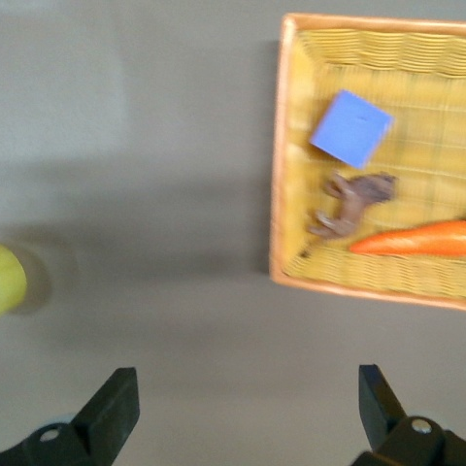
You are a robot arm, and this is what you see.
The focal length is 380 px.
Query: Is the basket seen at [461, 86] to your left, gripper-wise? Write 1 for yes and 0 for no.
Result: 0
Query: I want to point straight at the basket. In my camera view, up or down? Reply in plain English.
Result: Shift up.
Query: If we only count the gripper's forward direction, how far is the basket from the fingertips? Reply in plain English.
Result: 273 mm along the approach axis.
